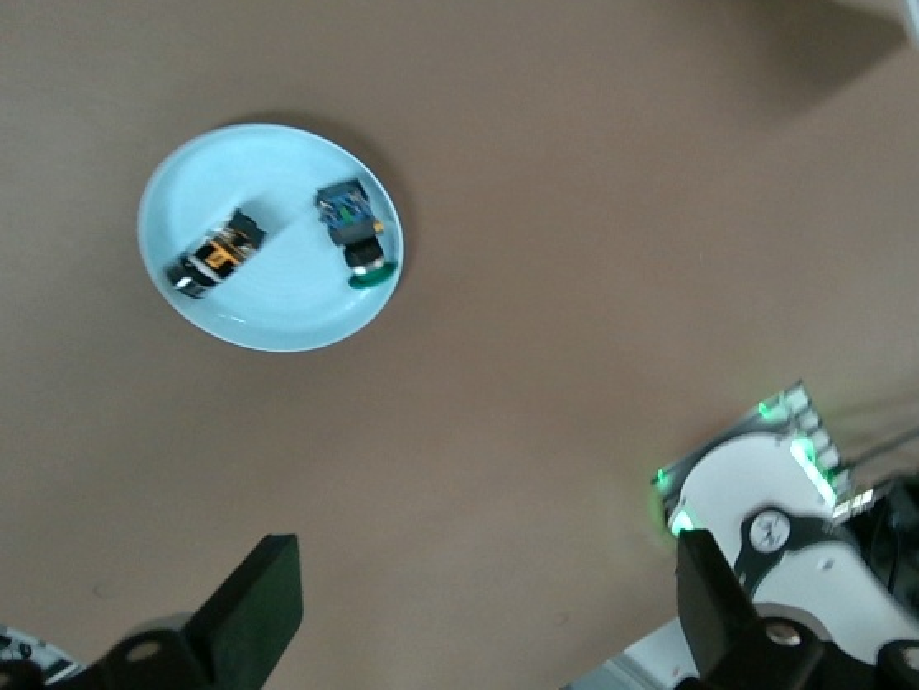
[request] For a two-finger grasp, how wide is the blue plate @ (x=287, y=301)? Tell me briefly.
[reply] The width of the blue plate @ (x=287, y=301) is 18.9 cm.
